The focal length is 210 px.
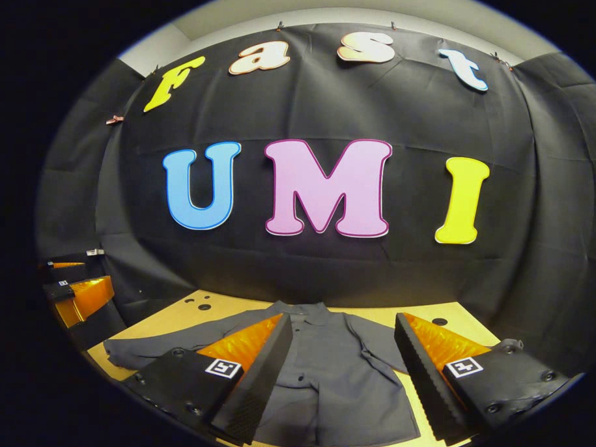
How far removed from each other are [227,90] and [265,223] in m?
0.541

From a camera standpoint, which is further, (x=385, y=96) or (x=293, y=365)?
(x=385, y=96)

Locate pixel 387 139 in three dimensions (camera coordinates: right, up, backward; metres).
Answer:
(0.253, 0.286, -0.531)

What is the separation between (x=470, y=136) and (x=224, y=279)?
41.77 inches

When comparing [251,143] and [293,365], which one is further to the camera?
[251,143]

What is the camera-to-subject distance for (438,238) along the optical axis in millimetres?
564

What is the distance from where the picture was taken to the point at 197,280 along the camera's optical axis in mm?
770

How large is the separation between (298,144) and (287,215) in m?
0.237

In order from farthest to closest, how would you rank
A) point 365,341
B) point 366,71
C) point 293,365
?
point 366,71, point 365,341, point 293,365

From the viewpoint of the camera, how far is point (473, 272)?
55.9 cm

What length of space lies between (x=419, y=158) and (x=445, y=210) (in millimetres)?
213

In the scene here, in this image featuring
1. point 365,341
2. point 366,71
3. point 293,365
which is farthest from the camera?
point 366,71

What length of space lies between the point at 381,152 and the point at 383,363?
623mm

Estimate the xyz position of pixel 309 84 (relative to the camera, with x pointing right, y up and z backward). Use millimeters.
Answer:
(9, 500, -528)

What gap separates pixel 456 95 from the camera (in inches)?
17.43

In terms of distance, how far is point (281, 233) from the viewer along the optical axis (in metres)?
0.626

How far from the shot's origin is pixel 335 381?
29.0 centimetres

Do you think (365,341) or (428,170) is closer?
(365,341)

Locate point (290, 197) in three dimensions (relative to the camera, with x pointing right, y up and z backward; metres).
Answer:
(-0.022, 0.084, -0.599)

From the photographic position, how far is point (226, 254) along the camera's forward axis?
686mm

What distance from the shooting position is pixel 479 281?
22.04 inches

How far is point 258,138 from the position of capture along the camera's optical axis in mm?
581

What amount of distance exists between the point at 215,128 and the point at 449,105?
788 mm
